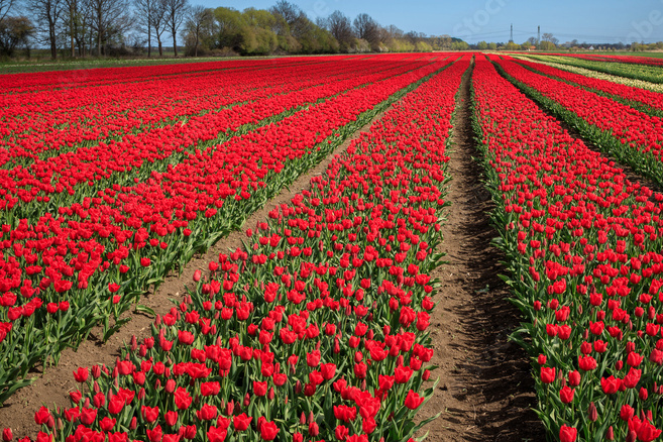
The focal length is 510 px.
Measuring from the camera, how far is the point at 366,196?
7.24 m

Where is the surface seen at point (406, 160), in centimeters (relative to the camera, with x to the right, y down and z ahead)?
(140, -111, 925)

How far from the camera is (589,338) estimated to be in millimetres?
3725

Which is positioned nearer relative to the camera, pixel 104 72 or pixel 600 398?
pixel 600 398

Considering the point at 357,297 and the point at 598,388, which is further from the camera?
the point at 357,297

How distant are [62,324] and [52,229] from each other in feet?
6.16

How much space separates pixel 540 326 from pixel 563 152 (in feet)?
21.8

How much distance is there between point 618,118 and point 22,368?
1371 centimetres

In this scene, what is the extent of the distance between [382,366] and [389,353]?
11cm

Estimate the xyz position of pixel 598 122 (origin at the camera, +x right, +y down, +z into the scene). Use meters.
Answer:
(6.87, -2.53, 12.33)

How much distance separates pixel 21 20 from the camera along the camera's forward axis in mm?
59541

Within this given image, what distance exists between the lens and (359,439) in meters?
2.47

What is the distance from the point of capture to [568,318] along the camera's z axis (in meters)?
3.81

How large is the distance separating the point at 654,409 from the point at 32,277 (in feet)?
16.1

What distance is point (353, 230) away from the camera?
593 centimetres

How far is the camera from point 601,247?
5129mm

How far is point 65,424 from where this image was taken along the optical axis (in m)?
3.05

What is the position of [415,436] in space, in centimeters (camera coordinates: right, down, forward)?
(55, 139, 328)

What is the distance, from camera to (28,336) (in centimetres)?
382

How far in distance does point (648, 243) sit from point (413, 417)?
3599 mm

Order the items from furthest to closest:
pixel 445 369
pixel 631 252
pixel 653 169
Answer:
1. pixel 653 169
2. pixel 631 252
3. pixel 445 369

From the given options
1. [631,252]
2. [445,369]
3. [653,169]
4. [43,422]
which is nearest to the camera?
[43,422]
